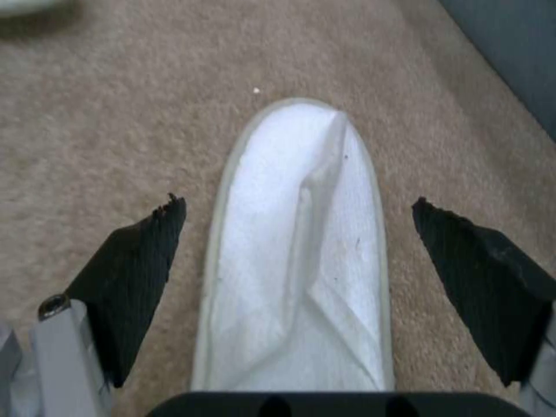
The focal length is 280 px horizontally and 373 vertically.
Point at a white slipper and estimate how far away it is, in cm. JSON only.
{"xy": [294, 319], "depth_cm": 14.0}
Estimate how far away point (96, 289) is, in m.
0.072
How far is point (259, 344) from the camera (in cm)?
13.3
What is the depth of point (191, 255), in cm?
16.2
